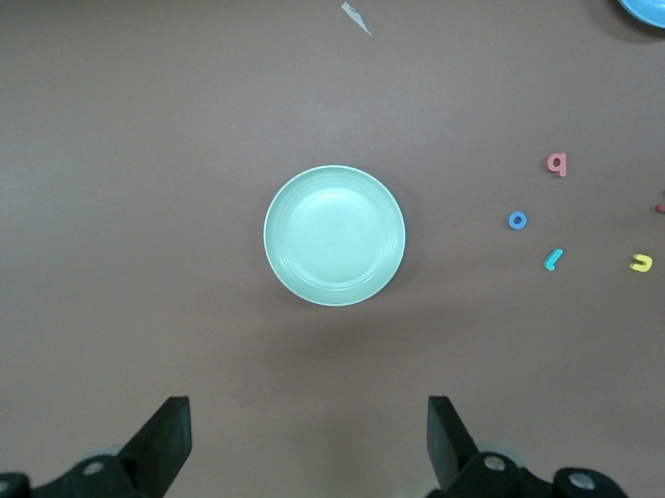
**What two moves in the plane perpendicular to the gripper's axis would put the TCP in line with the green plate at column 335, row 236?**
0.9 centimetres to the right and 5.1 centimetres up

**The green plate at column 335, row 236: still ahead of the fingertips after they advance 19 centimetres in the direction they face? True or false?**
true

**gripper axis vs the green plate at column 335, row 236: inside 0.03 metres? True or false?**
false

